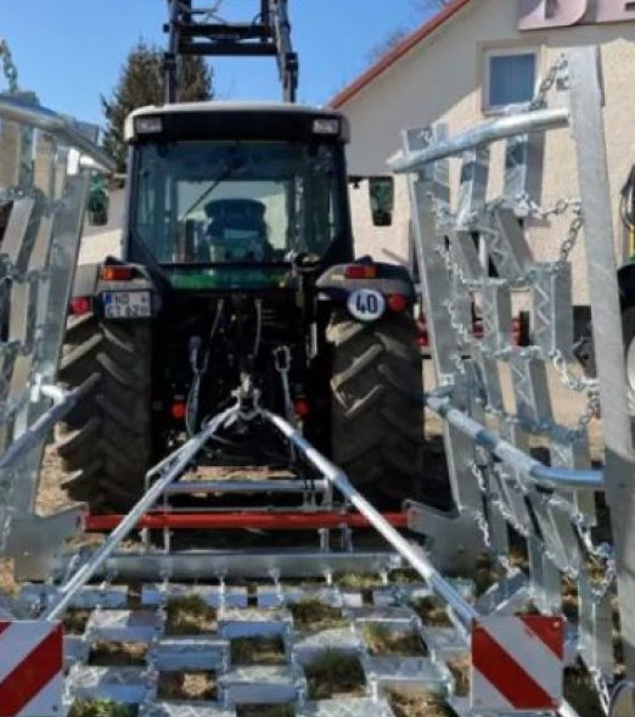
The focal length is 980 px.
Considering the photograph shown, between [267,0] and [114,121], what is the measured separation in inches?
819

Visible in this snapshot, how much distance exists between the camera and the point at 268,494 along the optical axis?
5.03 m

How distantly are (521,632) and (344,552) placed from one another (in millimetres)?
1775

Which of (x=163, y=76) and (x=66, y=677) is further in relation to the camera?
(x=163, y=76)

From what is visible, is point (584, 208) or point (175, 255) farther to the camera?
point (175, 255)

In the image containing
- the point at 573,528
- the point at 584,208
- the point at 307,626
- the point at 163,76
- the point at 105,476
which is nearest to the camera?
the point at 584,208

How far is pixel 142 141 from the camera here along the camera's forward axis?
5001mm

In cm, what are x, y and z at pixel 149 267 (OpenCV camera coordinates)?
(-87, -47, 500)

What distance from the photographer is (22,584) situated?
3.81 m

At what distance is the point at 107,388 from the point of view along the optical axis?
4517mm

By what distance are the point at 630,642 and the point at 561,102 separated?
1520 millimetres

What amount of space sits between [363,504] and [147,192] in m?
2.39

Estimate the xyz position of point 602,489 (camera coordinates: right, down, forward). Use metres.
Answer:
(0.70, 0.32, 2.43)

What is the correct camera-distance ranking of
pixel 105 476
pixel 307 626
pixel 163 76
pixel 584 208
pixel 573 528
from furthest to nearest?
pixel 163 76, pixel 105 476, pixel 307 626, pixel 573 528, pixel 584 208

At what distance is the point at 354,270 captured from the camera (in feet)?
15.3

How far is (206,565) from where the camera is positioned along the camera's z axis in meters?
3.86

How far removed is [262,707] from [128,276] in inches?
90.2

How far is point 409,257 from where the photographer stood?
14.2 meters

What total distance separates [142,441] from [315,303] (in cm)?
116

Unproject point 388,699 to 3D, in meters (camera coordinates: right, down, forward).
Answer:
(0.22, 1.03, 2.99)

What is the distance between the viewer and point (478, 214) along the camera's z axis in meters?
3.32

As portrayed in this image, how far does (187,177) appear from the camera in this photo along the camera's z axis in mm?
5034
